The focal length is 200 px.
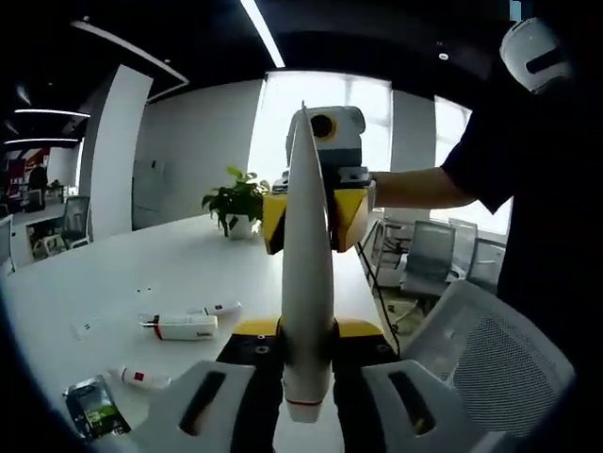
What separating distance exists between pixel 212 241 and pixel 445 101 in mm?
3193

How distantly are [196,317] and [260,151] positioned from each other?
2.43 meters

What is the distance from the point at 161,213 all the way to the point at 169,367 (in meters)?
3.25

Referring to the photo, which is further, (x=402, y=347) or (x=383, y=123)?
(x=383, y=123)

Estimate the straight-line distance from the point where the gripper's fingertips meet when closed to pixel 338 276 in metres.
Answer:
0.57

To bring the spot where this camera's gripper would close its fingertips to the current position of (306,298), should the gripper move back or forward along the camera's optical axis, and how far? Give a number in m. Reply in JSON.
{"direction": "back", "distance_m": 0.036}

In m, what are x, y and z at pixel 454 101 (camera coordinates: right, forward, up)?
(2.142, 1.819, 1.790)

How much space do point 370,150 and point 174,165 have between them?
9.279ft

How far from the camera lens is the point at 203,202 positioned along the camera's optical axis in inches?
33.74

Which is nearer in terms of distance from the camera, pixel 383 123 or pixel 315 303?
pixel 315 303

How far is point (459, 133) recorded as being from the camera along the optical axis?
6.454ft

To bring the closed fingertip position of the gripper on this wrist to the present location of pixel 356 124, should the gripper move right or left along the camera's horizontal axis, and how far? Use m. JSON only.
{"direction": "right", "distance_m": 0.055}

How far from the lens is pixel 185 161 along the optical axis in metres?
2.47

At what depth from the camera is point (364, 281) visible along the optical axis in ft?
2.09

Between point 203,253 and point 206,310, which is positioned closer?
point 206,310

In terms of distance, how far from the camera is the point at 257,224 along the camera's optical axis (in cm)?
102.0

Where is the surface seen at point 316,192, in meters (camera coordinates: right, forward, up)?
(0.005, 0.093, 0.016)

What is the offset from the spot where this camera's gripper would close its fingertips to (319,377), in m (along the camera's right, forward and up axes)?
(0.010, -0.039, -0.031)

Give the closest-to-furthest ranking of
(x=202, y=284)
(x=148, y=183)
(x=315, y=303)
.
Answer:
1. (x=315, y=303)
2. (x=202, y=284)
3. (x=148, y=183)

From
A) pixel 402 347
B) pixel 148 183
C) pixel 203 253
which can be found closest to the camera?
pixel 402 347

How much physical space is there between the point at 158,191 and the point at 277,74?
100.00 inches

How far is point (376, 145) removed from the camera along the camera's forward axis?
2.22 metres

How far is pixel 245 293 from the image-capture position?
1.594 ft

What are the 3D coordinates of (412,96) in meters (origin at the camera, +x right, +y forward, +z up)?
(1.420, 1.955, 1.720)

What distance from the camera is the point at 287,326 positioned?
0.09 m

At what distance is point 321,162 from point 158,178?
3.40 metres

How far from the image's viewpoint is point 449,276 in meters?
1.46
